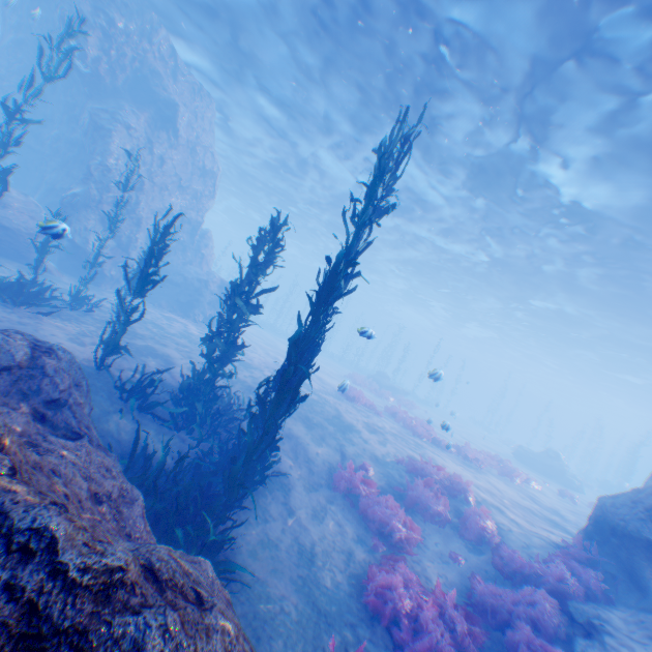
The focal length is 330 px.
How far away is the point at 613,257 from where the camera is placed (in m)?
17.1

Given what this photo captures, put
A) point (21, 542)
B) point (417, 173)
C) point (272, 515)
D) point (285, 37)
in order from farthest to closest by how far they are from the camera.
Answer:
point (417, 173), point (285, 37), point (272, 515), point (21, 542)

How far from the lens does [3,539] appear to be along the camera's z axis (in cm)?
203

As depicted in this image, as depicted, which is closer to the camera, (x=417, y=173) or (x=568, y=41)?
(x=568, y=41)

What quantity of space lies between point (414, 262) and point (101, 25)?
26.6 meters

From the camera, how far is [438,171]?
1690 centimetres

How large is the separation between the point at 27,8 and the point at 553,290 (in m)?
34.0

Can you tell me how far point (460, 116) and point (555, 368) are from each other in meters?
49.8

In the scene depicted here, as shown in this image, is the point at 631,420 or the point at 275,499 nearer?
the point at 275,499

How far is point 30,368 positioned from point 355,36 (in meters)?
13.9

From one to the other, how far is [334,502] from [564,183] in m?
15.2

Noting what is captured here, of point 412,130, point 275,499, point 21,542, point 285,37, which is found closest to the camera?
point 21,542

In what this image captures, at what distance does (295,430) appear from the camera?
1122 cm

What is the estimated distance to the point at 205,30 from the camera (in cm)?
1488

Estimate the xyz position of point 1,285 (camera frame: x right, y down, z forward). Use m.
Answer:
(-8.89, -1.11, 9.10)

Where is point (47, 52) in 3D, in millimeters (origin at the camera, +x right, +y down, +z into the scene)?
(-13442, -13184, 16051)

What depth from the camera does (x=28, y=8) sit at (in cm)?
1563

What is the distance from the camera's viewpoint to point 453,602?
6.91 m

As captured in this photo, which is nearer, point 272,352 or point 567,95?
point 567,95

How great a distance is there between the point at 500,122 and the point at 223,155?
76.8ft

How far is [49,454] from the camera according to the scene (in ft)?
12.1

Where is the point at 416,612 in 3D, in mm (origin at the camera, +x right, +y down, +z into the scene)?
(1687, 5333, 6143)

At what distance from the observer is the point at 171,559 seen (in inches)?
118
